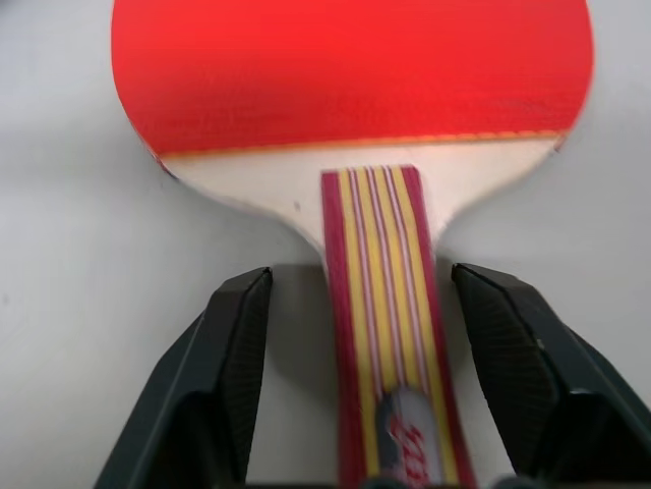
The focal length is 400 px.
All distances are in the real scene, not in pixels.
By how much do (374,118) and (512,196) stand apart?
0.153 ft

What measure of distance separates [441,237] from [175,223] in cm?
7.4

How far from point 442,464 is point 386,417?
1.3 centimetres

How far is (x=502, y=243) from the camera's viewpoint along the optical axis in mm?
112

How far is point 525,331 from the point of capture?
6.8 cm

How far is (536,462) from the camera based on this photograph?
67mm

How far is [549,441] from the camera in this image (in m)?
0.065

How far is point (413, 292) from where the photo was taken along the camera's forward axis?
8.6 cm

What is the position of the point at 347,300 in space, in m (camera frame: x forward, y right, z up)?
(0.085, 0.006, -0.012)

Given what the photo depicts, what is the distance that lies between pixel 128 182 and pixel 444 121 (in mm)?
89

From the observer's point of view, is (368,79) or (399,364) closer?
(399,364)

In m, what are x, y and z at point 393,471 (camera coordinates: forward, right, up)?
(0.068, 0.013, -0.039)

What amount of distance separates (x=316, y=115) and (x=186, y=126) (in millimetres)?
35

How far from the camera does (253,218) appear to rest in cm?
11.2

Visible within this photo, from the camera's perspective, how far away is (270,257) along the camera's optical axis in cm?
10.9

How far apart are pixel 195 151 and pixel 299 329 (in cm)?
5.3

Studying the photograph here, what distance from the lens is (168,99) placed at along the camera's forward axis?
0.106m

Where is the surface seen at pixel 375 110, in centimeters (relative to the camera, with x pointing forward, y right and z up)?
(10.9, 1.5, 3.6)

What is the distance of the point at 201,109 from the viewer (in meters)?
0.107
